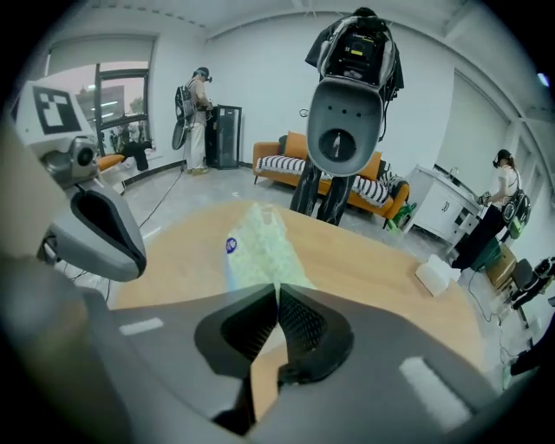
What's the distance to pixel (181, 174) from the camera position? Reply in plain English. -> Pixel (181, 174) has a depth from the camera of 68.4 in.
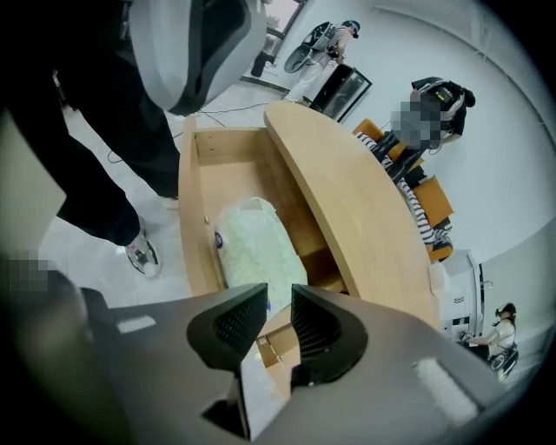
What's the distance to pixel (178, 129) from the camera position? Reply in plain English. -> Pixel (178, 129) has a depth from the camera of 24.3 in.
